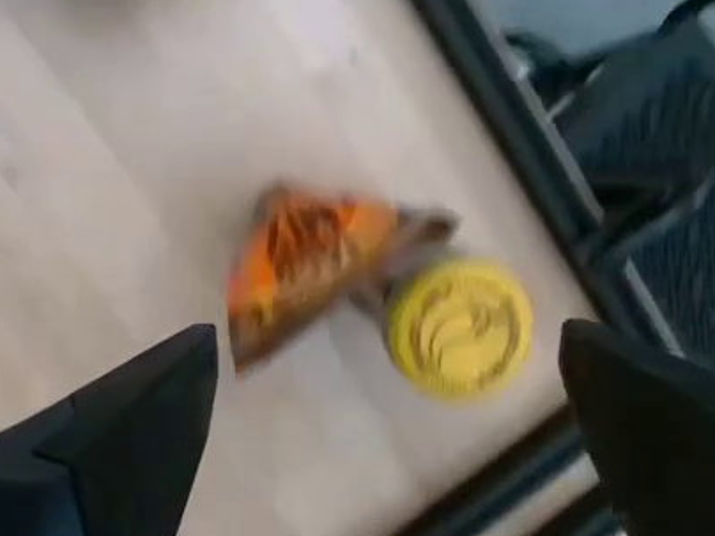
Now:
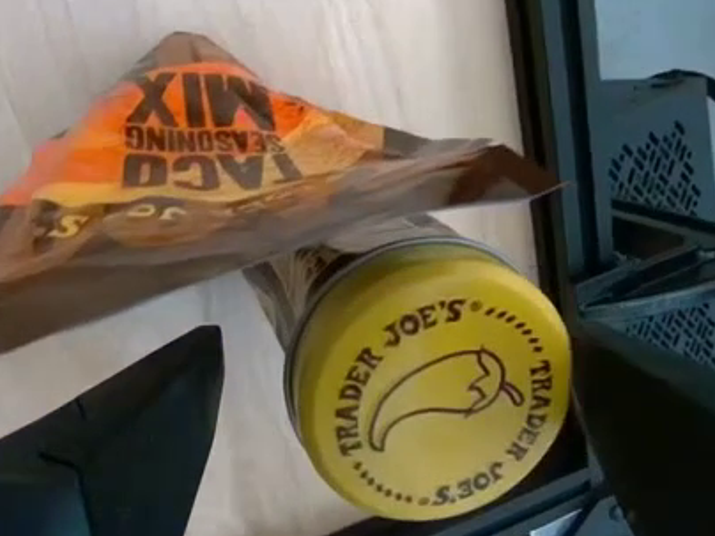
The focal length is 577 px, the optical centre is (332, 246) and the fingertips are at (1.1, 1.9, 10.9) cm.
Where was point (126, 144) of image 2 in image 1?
[272, 265]
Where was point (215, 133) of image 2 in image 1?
[315, 246]
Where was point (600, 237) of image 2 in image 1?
[588, 206]
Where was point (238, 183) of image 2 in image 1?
[335, 271]
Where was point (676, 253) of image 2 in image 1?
[643, 201]
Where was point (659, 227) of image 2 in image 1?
[628, 186]
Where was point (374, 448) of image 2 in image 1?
[438, 373]
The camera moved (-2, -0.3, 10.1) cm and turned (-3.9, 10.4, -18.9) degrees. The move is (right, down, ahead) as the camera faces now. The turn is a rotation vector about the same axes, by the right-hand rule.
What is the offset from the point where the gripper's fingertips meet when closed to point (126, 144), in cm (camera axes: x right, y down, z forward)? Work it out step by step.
Same point in image 1: (272, 265)
Lens distortion: too large to triangulate
Estimated depth ≈ 10.9 cm
Right of the camera = (x - centre x) × depth / focal length = (126 - 332) × 10.9 / 577 = -3.9 cm
Down from the camera = (y - centre y) × depth / focal length = (144 - 246) × 10.9 / 577 = -1.9 cm
From the fingertips = (right, down, depth) - fingertips = (-3.9, -1.9, 10.9) - (1.1, 1.9, 10.9) = (-5.0, -3.8, 0.0) cm
Would the fingertips close on that exact spot? no
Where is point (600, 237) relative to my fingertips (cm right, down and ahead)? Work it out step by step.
Same point in image 1: (588, 206)
Lens distortion: small
Without the rotation = (588, 206) rotated by (3.9, -10.4, 18.9) degrees = (478, 234)
Shift in x = 478 - 600 = -122 px
Pixels from centre = 478 - 332 = 146 px
Depth = (focal length × move right - pixels from centre × move ahead) / shift = (577 × (-2) - 146 × 10.1) / (-122) = (-1154 - 1474.6) / (-122) = -2628.6 / (-122) = 21.5 cm
Right of the camera = (x - centre x) × depth / focal length = (600 - 332) × 21.5 / 577 = 10.0 cm
Down from the camera = (y - centre y) × depth / focal length = (237 - 246) × 21.5 / 577 = -0.3 cm
From the fingertips = (right, down, depth) - fingertips = (10.0, -0.3, 21.5) - (1.1, 1.9, 10.9) = (8.9, -2.2, 10.6) cm
Would the fingertips close on that exact spot? no
